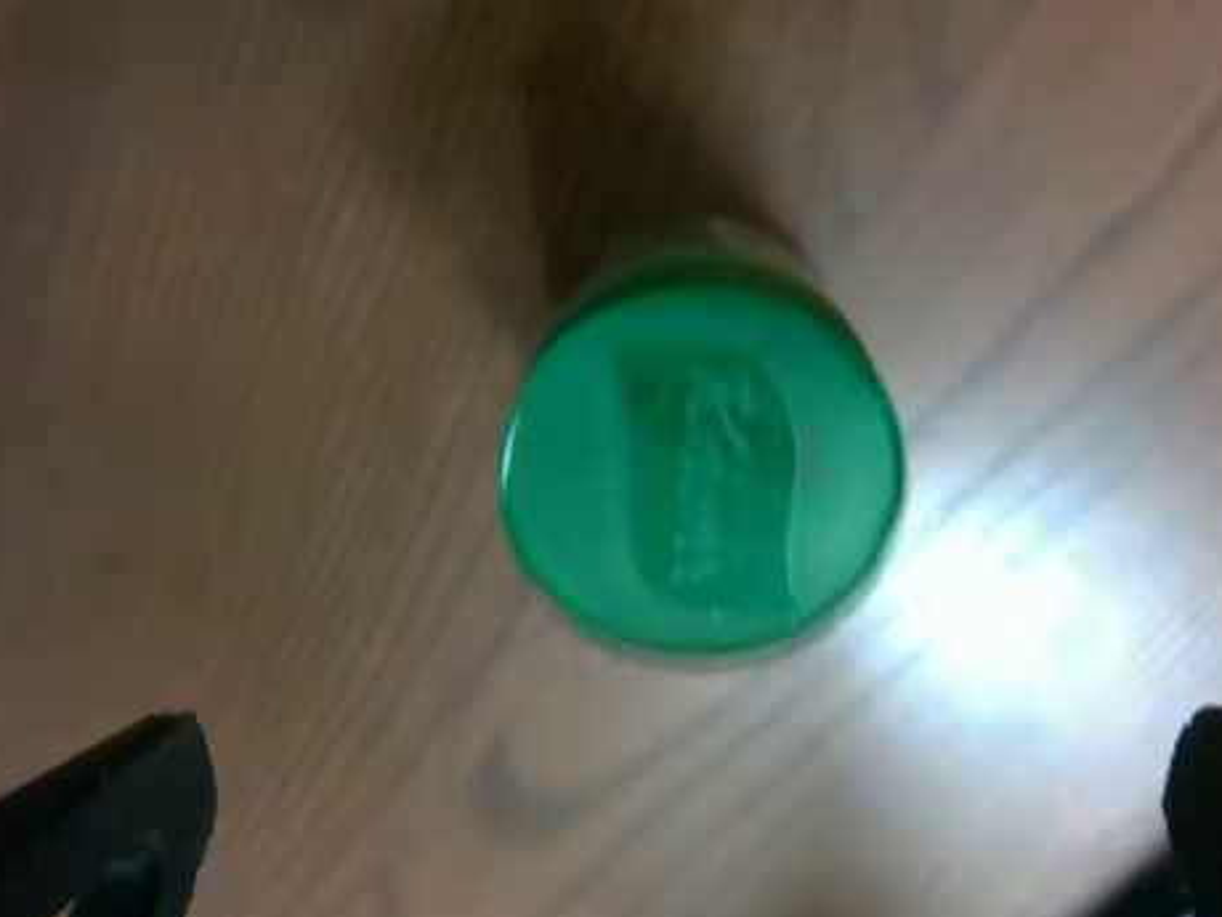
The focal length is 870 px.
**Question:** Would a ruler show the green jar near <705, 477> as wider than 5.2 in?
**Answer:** No.

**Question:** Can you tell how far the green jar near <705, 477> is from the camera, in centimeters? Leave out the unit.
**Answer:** 13.5

